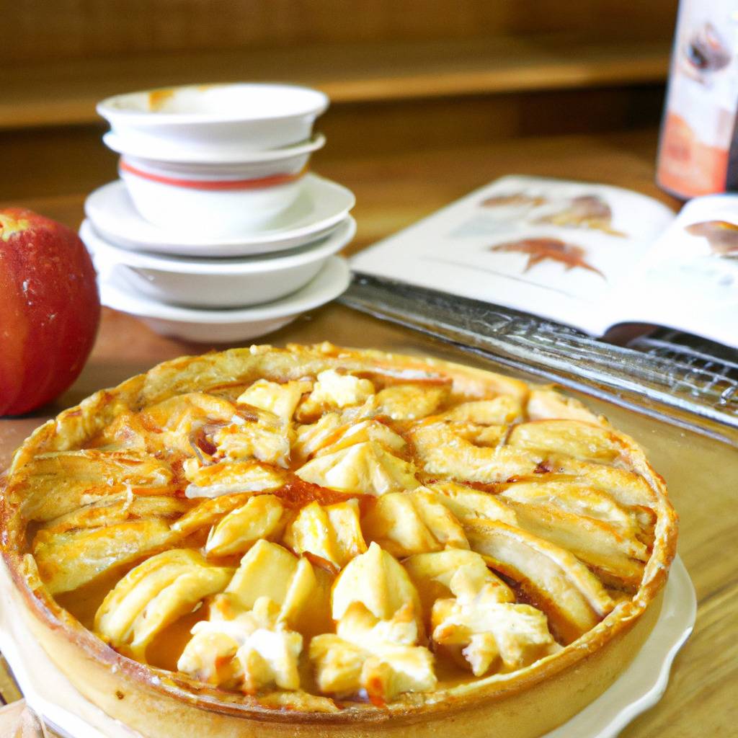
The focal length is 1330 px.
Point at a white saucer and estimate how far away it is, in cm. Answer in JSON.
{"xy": [269, 238], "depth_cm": 61.6}
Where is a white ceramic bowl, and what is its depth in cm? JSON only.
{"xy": [212, 272], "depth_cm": 60.9}
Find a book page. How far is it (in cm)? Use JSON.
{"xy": [527, 246], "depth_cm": 77.1}
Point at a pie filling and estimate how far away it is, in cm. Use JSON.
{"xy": [344, 532], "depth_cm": 47.8}
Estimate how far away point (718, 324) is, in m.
0.640
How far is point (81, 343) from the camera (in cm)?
59.1
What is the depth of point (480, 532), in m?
0.485
